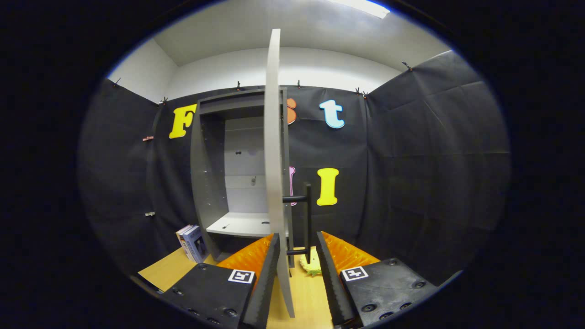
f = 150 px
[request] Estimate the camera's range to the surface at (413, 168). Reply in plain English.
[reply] The depth is 26.2 inches.
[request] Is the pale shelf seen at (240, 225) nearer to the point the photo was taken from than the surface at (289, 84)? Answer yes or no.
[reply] yes
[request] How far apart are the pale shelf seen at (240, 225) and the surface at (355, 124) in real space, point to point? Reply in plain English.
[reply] Roughly 42.1 inches in a straight line.
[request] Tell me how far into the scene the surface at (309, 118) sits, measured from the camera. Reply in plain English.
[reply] 39.2 inches from the camera.
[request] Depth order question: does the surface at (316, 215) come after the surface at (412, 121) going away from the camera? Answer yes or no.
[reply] yes
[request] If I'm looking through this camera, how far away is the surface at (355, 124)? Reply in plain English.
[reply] 40.6 inches, roughly.
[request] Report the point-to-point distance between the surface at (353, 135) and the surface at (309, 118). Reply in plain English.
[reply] Close to 14.0 inches.
